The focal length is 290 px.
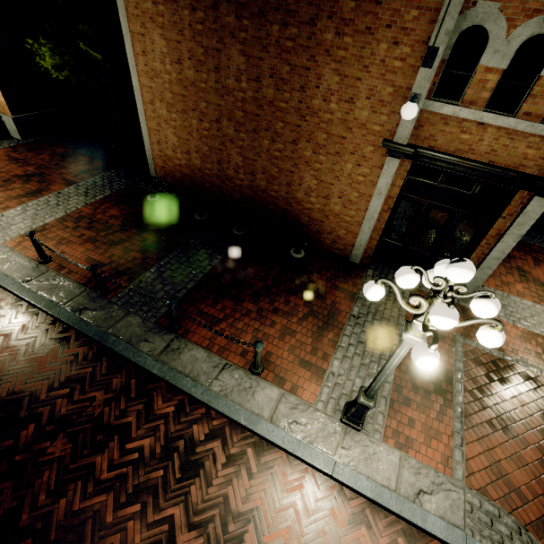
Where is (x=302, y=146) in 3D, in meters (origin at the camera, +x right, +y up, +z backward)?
(0.78, 3.18, -7.34)

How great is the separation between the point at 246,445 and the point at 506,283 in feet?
28.8

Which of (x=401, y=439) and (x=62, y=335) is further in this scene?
(x=62, y=335)

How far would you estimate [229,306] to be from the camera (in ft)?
22.3

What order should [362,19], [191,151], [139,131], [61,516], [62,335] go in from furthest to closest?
[139,131], [191,151], [62,335], [362,19], [61,516]

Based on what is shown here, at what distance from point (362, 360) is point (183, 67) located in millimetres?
8476

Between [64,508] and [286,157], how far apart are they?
26.4ft

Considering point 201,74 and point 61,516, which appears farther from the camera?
point 201,74

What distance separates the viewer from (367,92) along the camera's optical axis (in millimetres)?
6066

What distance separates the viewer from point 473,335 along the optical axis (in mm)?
6873

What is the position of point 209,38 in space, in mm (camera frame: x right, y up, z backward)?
(-1472, 5487, -6896)

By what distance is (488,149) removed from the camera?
18.9 ft

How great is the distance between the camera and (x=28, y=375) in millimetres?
5297

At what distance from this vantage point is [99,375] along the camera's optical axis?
5.42m

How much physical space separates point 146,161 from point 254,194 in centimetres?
661

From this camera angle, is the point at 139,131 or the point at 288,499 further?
the point at 139,131

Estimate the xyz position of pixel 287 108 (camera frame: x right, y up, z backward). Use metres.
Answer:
(0.37, 3.93, -6.99)

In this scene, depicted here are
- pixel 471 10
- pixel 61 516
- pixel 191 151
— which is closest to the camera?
pixel 61 516

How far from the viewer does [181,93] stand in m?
8.03

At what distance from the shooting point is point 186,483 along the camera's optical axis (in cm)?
431

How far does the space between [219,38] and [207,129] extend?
2.13 meters

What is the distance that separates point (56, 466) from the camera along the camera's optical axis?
4.33 metres

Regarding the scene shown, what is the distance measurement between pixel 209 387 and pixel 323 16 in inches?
294
